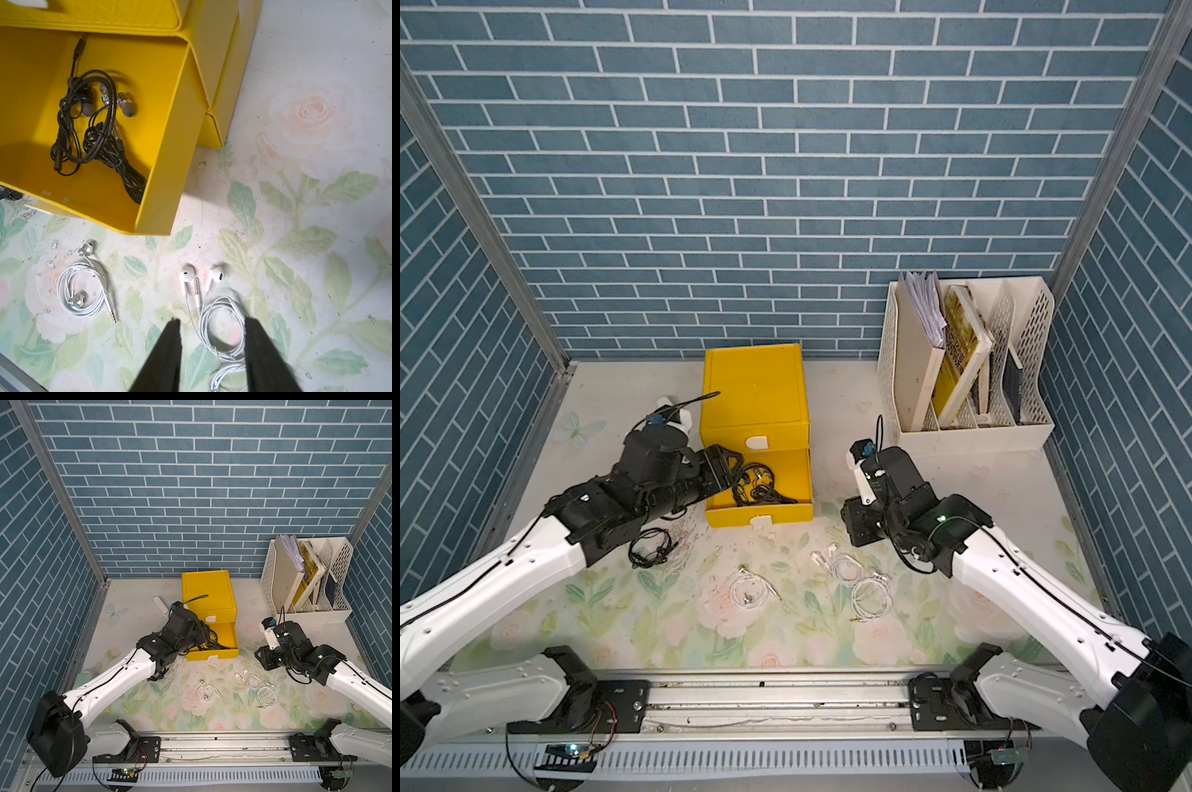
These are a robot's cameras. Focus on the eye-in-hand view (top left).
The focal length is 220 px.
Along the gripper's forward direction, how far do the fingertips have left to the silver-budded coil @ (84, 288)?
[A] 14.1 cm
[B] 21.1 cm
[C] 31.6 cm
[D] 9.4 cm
A
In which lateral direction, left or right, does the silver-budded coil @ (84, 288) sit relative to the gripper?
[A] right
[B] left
B
